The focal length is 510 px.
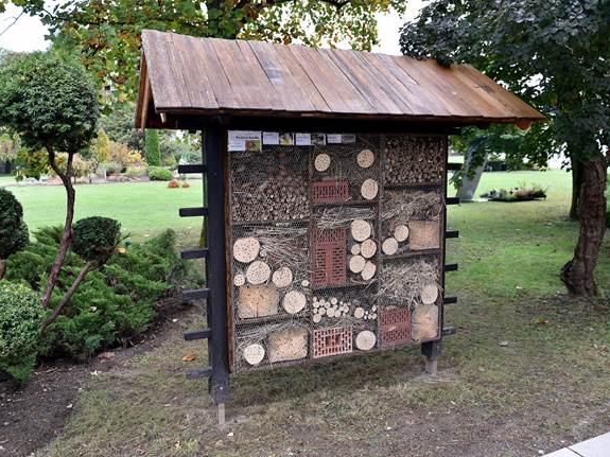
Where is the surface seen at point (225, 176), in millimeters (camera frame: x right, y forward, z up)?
(-522, 3327, 341)

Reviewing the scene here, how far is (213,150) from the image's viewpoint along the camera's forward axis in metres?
3.28

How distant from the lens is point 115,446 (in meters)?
3.26

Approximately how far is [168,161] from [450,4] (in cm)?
3152

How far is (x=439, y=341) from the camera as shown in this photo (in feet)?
13.9

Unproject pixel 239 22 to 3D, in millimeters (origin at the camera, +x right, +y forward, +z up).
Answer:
(-938, 7237, 2932)

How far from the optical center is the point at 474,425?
11.5 ft

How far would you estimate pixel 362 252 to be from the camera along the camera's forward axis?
3.79 m

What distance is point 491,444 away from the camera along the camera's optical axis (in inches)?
128

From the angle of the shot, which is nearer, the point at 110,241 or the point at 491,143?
the point at 110,241

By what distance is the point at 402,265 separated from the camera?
3991 millimetres

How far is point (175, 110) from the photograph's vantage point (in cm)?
280

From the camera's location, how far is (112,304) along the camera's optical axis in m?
4.88

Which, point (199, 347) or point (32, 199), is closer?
point (199, 347)

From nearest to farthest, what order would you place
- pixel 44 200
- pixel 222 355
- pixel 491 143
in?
pixel 222 355 < pixel 491 143 < pixel 44 200

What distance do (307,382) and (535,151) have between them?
5.06 meters

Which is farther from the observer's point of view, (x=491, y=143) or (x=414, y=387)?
(x=491, y=143)

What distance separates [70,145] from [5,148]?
23.1 meters

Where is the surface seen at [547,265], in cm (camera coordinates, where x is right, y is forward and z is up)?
(383, 806, -59)

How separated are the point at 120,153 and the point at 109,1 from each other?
23.0 m

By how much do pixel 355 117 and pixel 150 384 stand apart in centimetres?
275

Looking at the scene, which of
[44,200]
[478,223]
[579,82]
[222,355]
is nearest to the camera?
[222,355]

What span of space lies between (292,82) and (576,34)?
220 centimetres
